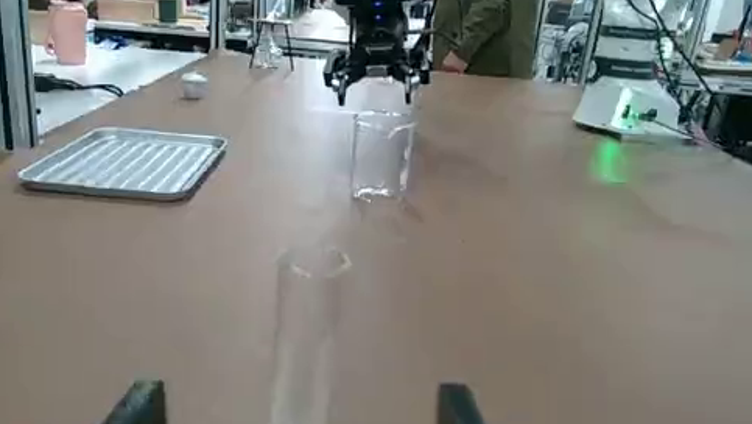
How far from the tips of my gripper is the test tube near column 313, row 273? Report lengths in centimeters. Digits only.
3.3
